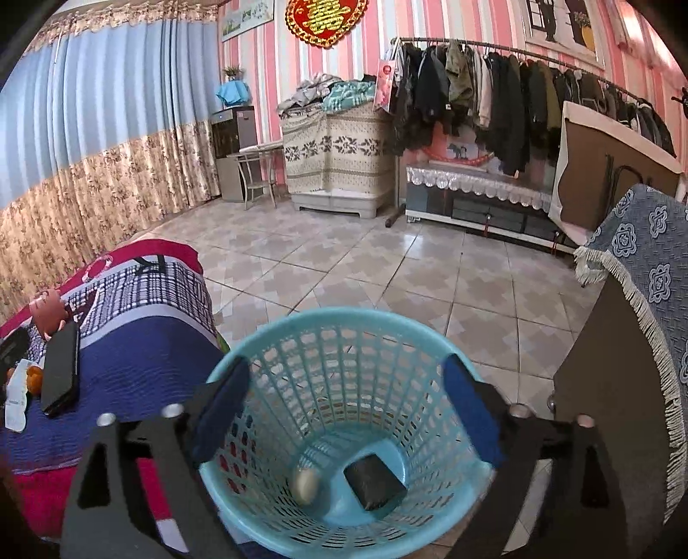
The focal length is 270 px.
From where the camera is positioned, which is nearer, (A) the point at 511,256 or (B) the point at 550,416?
(B) the point at 550,416

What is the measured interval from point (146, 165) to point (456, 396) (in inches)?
113.31

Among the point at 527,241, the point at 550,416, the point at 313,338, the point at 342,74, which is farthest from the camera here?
the point at 342,74

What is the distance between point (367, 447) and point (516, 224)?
5.547 feet

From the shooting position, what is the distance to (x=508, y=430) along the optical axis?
60mm

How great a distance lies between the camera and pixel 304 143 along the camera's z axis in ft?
5.755

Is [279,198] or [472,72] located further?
[279,198]

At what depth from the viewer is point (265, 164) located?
2379 millimetres

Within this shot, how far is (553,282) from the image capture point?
1149mm

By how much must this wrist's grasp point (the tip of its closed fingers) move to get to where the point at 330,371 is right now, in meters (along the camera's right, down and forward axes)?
(-0.019, 0.077, 0.193)

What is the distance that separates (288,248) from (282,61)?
1.946 metres

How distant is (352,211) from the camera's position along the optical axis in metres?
1.914

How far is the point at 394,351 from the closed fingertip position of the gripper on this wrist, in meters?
0.169

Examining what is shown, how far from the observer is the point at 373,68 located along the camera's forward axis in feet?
5.302

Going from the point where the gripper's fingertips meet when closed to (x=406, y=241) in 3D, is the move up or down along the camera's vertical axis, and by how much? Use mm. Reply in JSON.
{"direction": "up", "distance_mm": 283}

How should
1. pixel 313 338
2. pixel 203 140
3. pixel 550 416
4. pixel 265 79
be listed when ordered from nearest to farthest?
pixel 313 338
pixel 550 416
pixel 265 79
pixel 203 140

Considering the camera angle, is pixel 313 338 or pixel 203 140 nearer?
pixel 313 338

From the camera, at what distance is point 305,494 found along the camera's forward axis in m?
0.282

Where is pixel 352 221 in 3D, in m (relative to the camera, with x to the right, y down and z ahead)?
(0.052, -0.435, 1.865)

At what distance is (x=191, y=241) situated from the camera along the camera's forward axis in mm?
1768

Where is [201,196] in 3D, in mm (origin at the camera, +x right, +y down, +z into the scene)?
(-1602, -950, 2528)

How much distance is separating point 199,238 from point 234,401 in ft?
6.725

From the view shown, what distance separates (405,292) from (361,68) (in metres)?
1.872

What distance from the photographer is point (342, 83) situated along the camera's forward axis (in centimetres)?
151.2

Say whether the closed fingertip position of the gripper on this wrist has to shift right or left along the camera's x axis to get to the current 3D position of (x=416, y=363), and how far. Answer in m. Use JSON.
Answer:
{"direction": "right", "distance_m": 0.077}

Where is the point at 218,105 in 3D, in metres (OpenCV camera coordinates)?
(-1.425, -1.988, 2.233)

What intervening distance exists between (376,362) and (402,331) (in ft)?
0.202
